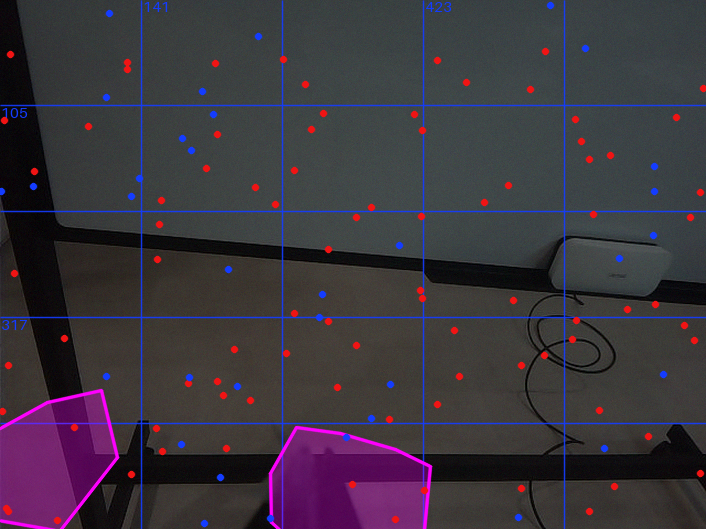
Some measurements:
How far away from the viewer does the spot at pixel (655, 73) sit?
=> Approximately 46.0 cm
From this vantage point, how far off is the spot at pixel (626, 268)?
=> Approximately 54.9 cm
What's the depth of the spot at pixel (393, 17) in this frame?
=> Approximately 41.5 cm
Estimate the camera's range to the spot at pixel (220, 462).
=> Approximately 73.4 cm
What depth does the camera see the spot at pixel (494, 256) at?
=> Approximately 56.0 cm
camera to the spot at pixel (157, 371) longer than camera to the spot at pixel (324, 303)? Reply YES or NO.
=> NO
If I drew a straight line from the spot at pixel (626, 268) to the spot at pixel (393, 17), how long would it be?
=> Approximately 36.0 cm
